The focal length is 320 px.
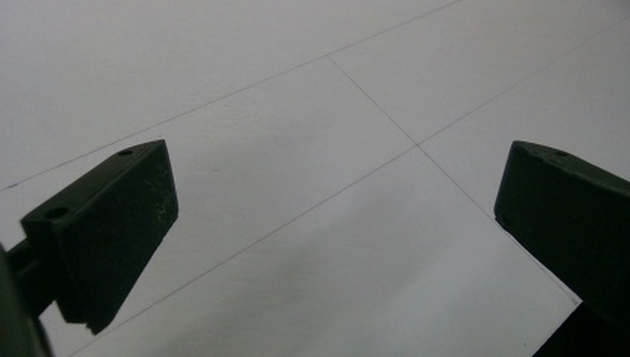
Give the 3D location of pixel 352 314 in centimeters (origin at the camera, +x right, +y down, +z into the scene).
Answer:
(1.7, 6.0, 14.1)

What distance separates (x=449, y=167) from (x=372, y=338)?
0.339ft

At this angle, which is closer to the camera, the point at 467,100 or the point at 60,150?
the point at 60,150

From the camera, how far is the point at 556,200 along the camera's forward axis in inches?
2.73

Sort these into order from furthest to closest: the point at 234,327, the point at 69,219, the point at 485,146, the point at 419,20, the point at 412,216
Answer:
the point at 419,20 > the point at 485,146 > the point at 412,216 > the point at 234,327 > the point at 69,219

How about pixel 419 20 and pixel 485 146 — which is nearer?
pixel 485 146

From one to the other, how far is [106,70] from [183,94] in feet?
0.183

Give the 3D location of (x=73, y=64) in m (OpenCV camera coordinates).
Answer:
(-0.156, -0.074, 0.207)

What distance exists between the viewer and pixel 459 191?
17.8 cm

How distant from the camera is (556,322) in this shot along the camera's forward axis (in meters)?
0.145

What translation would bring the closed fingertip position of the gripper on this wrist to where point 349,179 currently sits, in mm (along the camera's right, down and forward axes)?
(14, 5, 69)

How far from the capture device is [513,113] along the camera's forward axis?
21.0 centimetres

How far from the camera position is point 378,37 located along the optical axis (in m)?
0.241

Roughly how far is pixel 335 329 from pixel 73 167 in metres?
0.156

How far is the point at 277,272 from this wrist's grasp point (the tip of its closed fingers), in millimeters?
67

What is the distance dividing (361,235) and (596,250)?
10.4 centimetres

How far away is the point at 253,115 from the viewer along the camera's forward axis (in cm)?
19.6

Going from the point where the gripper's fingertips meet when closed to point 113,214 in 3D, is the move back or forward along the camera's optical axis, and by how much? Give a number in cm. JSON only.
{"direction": "back", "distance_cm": 4.3}

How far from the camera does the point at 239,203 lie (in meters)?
0.165

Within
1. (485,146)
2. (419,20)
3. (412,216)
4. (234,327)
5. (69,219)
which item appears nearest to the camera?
(69,219)

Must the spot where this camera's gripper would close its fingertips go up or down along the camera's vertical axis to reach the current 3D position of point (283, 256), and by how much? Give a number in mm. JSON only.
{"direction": "down", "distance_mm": 41}

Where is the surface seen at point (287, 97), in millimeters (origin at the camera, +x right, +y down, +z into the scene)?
(-18, -52, 205)

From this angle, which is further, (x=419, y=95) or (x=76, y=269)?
(x=419, y=95)

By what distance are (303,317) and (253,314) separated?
0.022m

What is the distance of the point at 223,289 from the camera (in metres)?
0.143

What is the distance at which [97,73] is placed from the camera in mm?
204

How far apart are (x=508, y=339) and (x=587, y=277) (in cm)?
9.6
